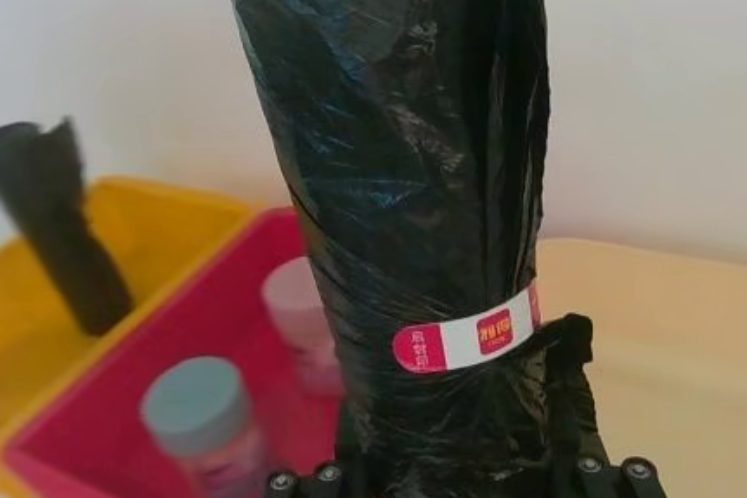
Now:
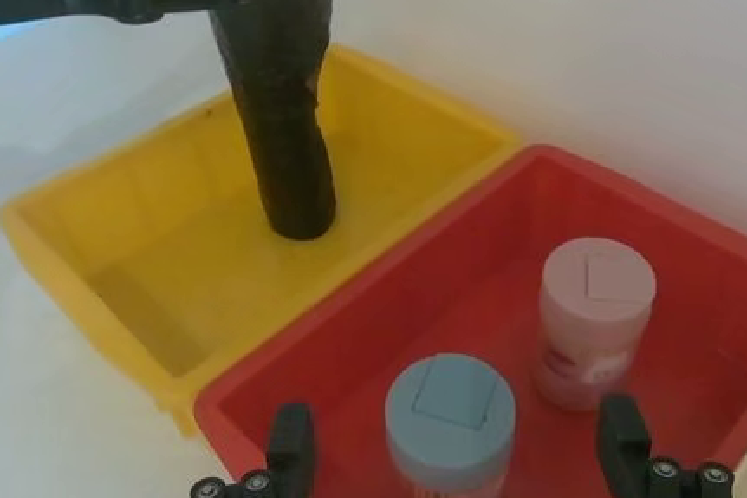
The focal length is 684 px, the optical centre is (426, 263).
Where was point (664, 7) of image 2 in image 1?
hidden
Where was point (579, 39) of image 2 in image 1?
hidden
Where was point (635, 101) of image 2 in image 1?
hidden
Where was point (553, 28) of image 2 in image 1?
hidden
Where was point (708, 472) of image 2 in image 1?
on the gripper
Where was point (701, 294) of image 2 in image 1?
hidden
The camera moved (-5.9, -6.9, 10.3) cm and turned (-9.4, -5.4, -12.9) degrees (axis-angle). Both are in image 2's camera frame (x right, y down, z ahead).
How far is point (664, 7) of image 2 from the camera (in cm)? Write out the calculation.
Match in image 1: hidden, so can't triangulate
Depth ≈ 35.7 cm
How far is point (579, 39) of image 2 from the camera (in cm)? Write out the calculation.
Match in image 1: hidden, so can't triangulate
Depth ≈ 40.4 cm
